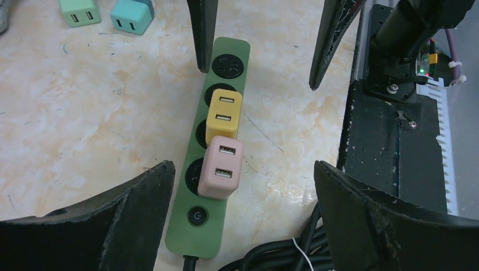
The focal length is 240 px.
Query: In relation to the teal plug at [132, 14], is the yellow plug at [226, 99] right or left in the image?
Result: right
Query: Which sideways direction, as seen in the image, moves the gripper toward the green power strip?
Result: left
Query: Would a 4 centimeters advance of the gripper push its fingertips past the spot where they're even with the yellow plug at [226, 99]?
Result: no
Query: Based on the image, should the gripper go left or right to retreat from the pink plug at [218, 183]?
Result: right
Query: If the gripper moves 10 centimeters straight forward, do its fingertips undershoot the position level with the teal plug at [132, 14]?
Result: yes
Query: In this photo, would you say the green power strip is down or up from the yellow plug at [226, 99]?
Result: down
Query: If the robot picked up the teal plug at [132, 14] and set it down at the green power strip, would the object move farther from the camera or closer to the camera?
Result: closer
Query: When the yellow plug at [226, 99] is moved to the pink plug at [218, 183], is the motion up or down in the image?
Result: down
